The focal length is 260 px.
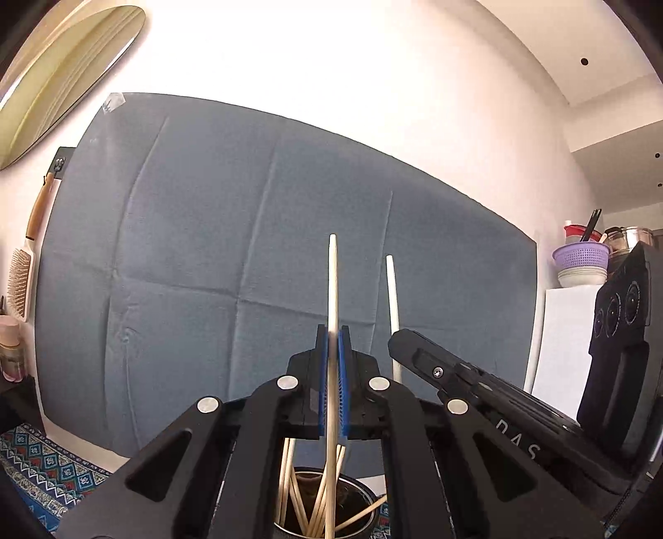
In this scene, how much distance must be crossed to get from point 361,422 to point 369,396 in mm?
11

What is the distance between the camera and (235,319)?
0.316m

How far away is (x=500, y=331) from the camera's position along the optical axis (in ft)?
1.668

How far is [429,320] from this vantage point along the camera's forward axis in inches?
16.83

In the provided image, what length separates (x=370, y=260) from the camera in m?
0.396

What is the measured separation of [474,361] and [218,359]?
0.497m

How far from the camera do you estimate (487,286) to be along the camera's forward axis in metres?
0.497

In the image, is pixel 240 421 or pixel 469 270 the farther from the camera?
pixel 469 270

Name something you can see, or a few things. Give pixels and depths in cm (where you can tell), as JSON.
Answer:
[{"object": "grey cloth backdrop", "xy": [207, 248], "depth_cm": 31.4}, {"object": "pale chopstick", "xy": [332, 282]}]

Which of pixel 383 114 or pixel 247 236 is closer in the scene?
pixel 247 236

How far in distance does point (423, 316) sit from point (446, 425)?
38.7 centimetres

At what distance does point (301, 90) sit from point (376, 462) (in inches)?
27.65

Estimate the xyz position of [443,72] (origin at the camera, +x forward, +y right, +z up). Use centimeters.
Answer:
(54.1, 34.1, 59.6)

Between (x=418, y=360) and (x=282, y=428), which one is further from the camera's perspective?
(x=418, y=360)

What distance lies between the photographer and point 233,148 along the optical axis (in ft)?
1.107

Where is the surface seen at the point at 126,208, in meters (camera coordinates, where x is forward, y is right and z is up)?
(0.274, -0.294, 0.088)

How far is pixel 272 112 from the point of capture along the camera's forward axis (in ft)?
1.190

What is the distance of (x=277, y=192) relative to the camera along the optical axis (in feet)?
1.167
